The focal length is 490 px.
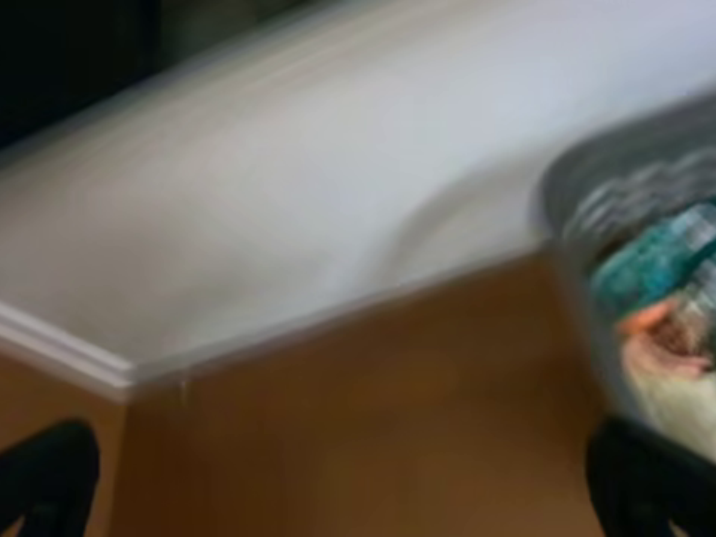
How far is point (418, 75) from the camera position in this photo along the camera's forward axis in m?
0.420

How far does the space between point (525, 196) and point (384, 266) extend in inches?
7.47

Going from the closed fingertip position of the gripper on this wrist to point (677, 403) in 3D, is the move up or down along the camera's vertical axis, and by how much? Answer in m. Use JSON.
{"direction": "down", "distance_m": 0.075}

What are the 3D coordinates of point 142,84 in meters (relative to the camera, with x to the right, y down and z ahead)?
(-0.193, -0.165, 0.429)

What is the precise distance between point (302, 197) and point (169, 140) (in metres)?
0.139

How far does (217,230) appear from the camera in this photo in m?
0.525

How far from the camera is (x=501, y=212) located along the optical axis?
1.883ft

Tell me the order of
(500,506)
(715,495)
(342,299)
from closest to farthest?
1. (715,495)
2. (500,506)
3. (342,299)

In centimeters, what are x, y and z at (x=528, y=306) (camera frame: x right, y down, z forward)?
(21.9, 4.9, 62.3)

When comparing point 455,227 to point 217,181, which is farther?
point 455,227

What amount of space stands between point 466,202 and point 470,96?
0.447 ft

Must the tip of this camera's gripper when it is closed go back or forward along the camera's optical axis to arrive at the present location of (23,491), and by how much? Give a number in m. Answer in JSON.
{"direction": "back", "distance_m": 0.023}

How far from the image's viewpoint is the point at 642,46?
0.432 m

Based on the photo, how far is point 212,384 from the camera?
75.0 cm

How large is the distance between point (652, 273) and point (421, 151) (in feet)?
0.775

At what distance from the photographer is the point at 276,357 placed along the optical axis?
732 mm

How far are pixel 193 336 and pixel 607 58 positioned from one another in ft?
1.951

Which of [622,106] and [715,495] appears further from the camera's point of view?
[622,106]

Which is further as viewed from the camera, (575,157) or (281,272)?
(281,272)

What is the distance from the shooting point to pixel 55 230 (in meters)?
0.493

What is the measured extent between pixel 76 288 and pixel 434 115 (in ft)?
1.483

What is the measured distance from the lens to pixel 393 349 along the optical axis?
0.664m

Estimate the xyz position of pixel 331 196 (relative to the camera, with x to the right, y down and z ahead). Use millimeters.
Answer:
(-27, -76, 510)

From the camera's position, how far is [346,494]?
0.584 meters

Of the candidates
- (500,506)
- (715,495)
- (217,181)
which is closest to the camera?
(715,495)

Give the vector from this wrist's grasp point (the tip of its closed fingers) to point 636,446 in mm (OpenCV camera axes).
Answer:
(49, -3, -13)

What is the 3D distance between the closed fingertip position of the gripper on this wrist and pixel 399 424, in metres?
0.537
